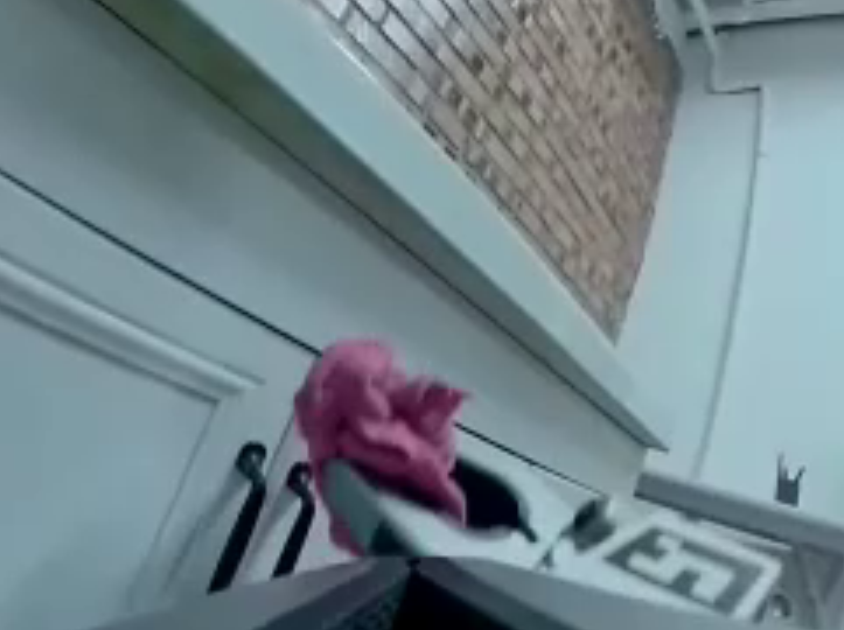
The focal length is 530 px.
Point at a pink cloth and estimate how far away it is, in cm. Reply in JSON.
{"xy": [372, 418], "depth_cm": 22.9}
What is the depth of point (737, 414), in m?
1.435
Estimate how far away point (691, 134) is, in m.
1.979
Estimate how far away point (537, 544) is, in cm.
22.2
